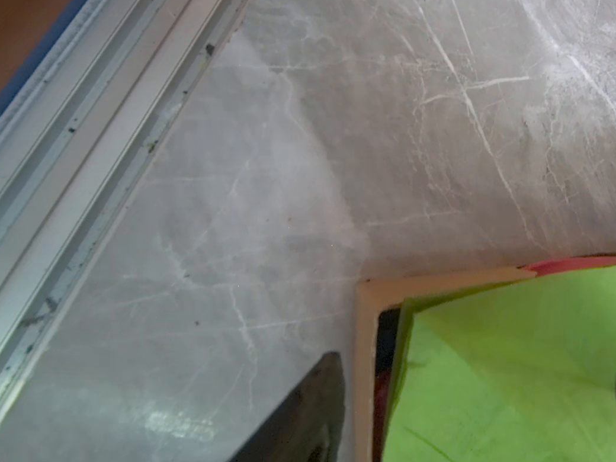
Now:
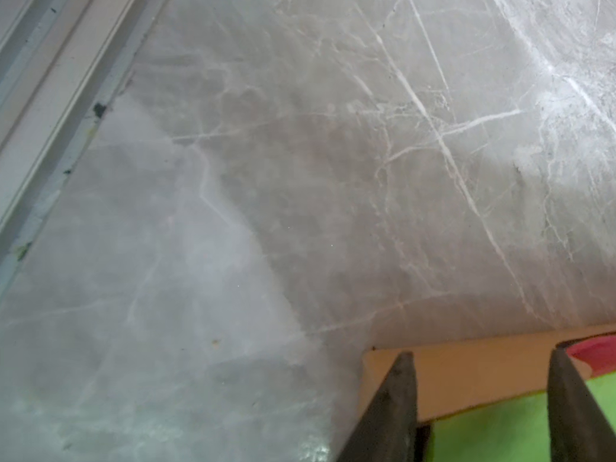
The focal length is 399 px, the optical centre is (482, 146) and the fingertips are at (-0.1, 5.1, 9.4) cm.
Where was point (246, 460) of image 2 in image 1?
[307, 311]
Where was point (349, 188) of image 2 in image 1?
[393, 120]
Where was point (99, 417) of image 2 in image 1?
[208, 259]
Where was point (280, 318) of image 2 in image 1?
[337, 210]
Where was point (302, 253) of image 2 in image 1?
[355, 164]
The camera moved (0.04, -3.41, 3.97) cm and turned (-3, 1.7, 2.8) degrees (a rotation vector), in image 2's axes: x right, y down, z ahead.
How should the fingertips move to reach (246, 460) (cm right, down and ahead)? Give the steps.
Same point in image 1: (307, 311)
Lens distortion: small
Without the rotation = (307, 311) rotated by (3, -1.7, -2.8) degrees = (304, 298)
Parallax in y = 298 − 460 = -162 px
Pixels from centre = 298 − 146 = 152 px
Depth = (focal length × move down − pixels from centre × move ahead) ÷ parallax = (399 × (-3.41) − 152 × 3.97) ÷ (-162) = (-1360.59 − 603.44) ÷ (-162) = -1964.03 ÷ (-162) = 12.1 cm
Right of the camera ≈ -7.2 cm
Down from the camera ≈ 8.9 cm
From the fingertips = (right, down, depth) − fingertips = (-7.2, 8.9, 12.1) − (-0.1, 5.1, 9.4) = (-7.1, 3.8, 2.7) cm
Would the fingertips close on that exact spot? no
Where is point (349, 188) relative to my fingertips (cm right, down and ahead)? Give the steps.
Same point in image 1: (393, 120)
Lens distortion: small
Without the rotation = (393, 120) rotated by (3, -1.7, -2.8) degrees = (378, 103)
Parallax in y = 103 − 188 = -85 px
Pixels from centre = 103 − 146 = -43 px
Depth = (focal length × move down − pixels from centre × move ahead) ÷ parallax = (399 × (-3.41) − (-43) × 3.97) ÷ (-85) = (-1360.59 − (-170.71)) ÷ (-85) = -1189.88 ÷ (-85) = 14.0 cm
Right of the camera = (x − centre x) × depth ÷ focal length = (349 − 482) × 14.0 ÷ 399 = -4.7 cm
Down from the camera = (y − centre y) × depth ÷ focal length = (188 − 146) × 14.0 ÷ 399 = 1.5 cm
From the fingertips = (right, down, depth) − fingertips = (-4.7, 1.5, 14.0) − (-0.1, 5.1, 9.4) = (-4.6, -3.6, 4.6) cm
Would the fingertips close on that exact spot? no
